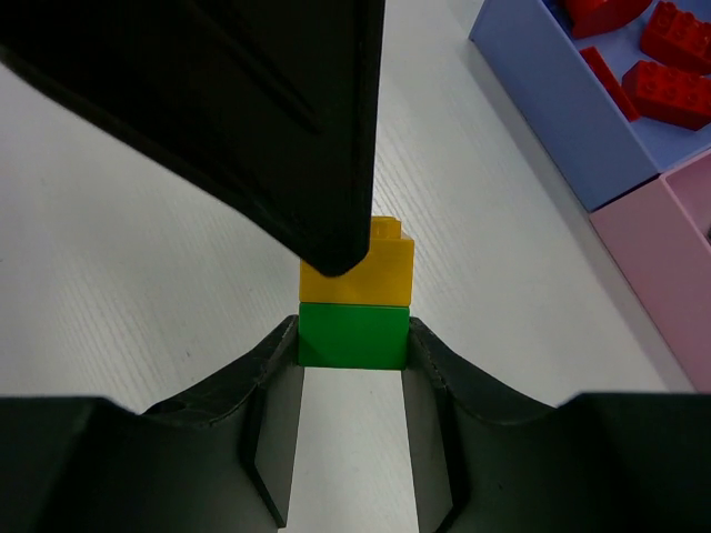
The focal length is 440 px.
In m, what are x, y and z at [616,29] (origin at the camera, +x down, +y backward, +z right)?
(-0.190, -0.348, 0.213)

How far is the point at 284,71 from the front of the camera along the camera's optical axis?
0.246ft

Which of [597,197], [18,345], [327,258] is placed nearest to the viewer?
[327,258]

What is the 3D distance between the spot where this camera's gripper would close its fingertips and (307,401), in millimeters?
135

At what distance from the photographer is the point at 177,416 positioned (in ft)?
0.21

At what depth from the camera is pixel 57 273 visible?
0.27 meters

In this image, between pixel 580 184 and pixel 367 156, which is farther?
pixel 580 184

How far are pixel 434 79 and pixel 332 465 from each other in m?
0.28

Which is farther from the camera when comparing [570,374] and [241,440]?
[570,374]

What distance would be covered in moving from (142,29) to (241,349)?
0.729ft

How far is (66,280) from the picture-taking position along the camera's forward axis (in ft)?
0.88

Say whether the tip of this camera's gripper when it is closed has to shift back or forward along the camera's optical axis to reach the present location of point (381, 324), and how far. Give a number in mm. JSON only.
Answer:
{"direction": "back", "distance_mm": 23}

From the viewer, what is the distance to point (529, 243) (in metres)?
0.30

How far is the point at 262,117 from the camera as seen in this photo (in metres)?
0.08

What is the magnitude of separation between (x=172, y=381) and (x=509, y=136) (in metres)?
0.28

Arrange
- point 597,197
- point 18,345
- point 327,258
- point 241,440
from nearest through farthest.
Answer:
1. point 241,440
2. point 327,258
3. point 18,345
4. point 597,197

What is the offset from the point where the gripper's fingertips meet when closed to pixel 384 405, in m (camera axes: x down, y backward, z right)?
(0.066, -0.121, 0.020)

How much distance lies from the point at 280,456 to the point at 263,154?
6.7cm

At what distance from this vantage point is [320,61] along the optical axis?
7.5 cm

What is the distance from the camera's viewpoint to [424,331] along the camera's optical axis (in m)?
0.12

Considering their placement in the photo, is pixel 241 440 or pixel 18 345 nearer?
pixel 241 440

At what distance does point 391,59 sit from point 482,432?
32.5 cm

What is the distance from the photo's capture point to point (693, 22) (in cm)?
33.3

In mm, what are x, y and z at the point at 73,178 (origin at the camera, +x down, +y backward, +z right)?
(-56, -282, -181)

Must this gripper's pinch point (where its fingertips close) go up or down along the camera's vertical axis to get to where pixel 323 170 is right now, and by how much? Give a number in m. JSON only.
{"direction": "up", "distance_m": 0.040}

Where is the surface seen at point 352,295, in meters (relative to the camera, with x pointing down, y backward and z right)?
(0.009, -0.125, 0.000)

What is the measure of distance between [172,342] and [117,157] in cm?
13.0
